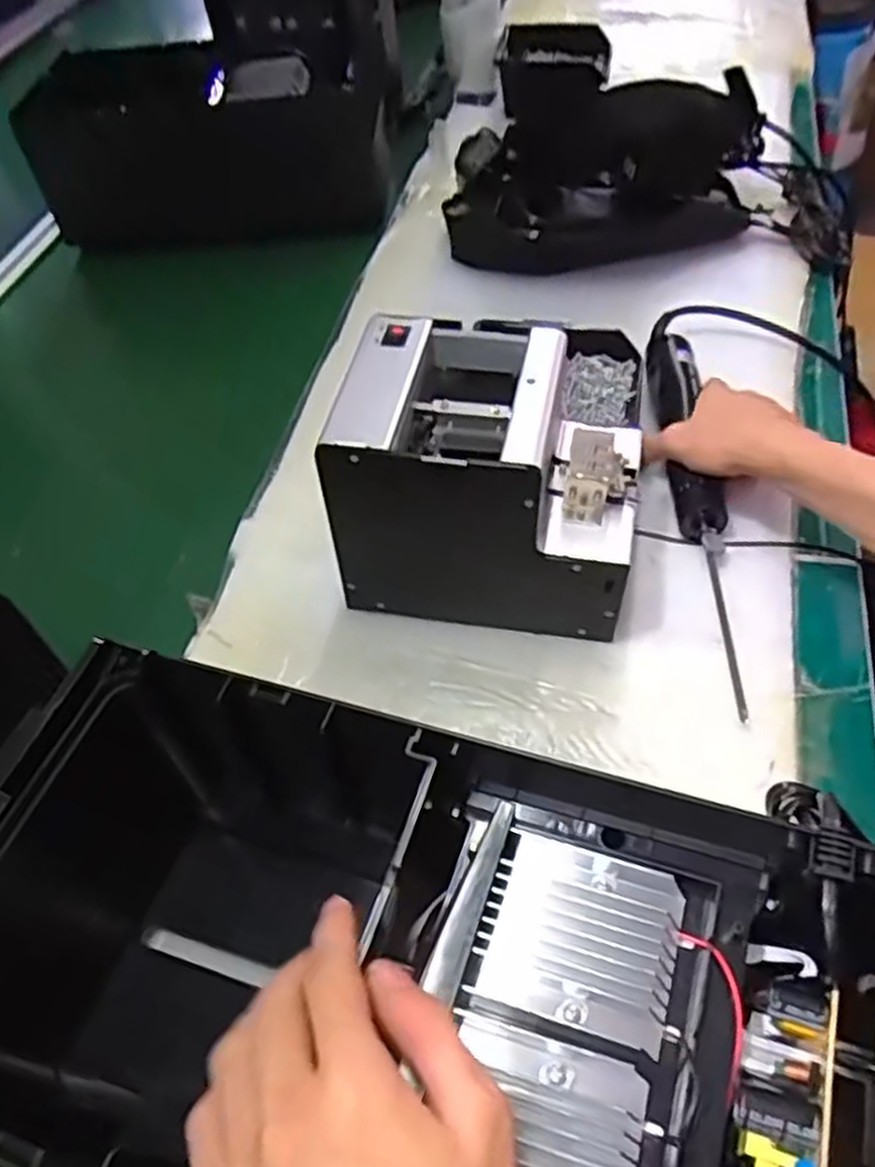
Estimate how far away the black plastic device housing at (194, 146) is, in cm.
83.8
